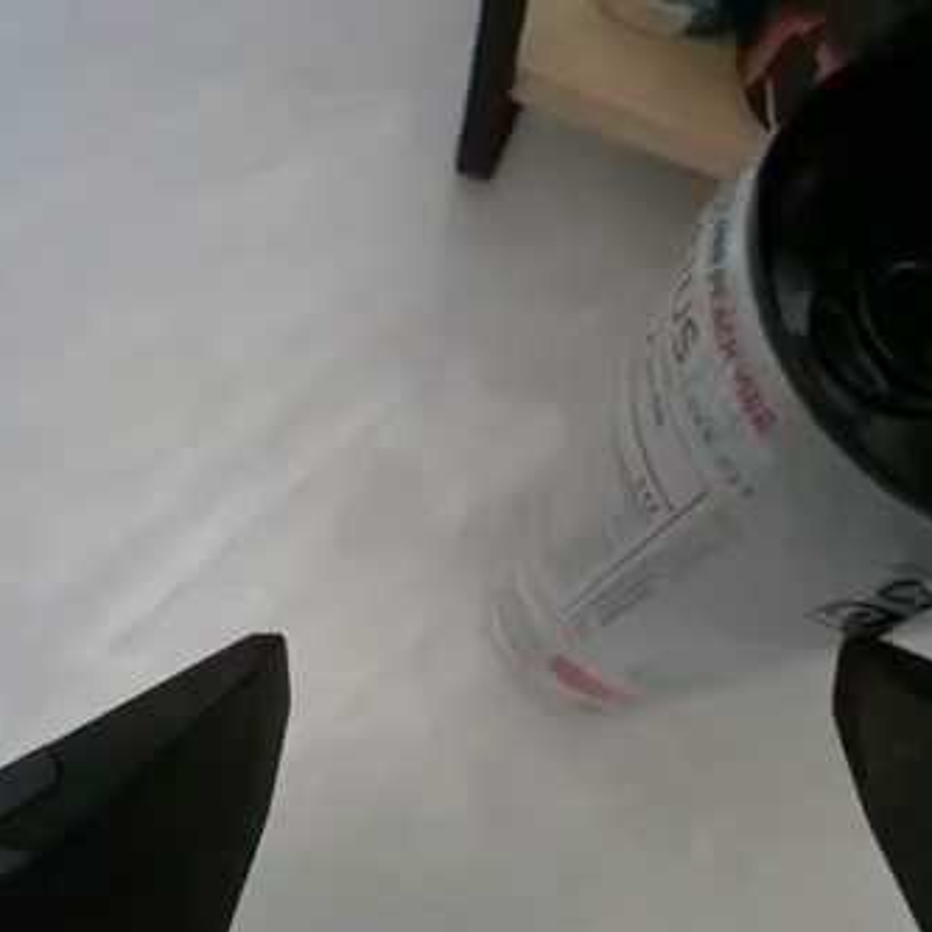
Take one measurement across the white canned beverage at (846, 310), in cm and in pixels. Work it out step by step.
Real size ≈ 5.1 cm
Edge pixels: (795, 118), (926, 610)
Apparent size = √((926 − 795)² + (610 − 118)²) = 509 px
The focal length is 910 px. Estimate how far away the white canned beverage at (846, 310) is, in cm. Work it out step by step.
Depth = focal length × real size ÷ apparent size = 910 × 5.1 ÷ 509 = 9.1 cm
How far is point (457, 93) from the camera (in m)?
0.27
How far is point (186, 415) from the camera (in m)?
0.23
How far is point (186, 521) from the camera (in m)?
0.23
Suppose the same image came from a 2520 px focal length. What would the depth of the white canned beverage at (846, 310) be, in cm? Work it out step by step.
Depth = focal length × real size ÷ apparent size = 2520 × 5.1 ÷ 509 = 25.2 cm
